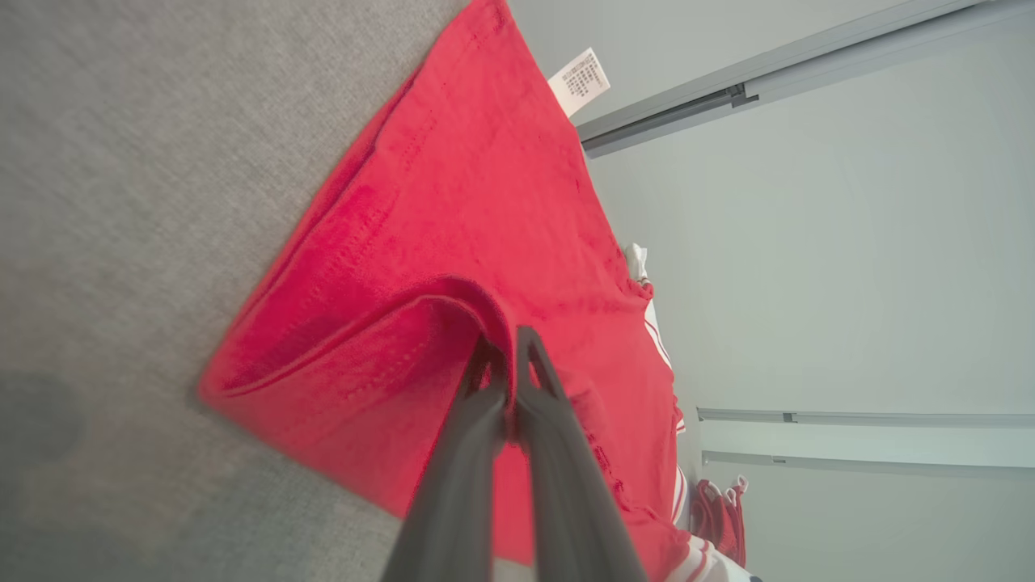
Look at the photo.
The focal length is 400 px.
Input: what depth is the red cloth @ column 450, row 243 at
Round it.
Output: 17 cm
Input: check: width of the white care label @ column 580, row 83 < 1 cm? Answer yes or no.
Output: no
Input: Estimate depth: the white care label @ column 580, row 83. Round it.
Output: 23 cm
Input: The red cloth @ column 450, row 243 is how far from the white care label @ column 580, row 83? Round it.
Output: 14 cm
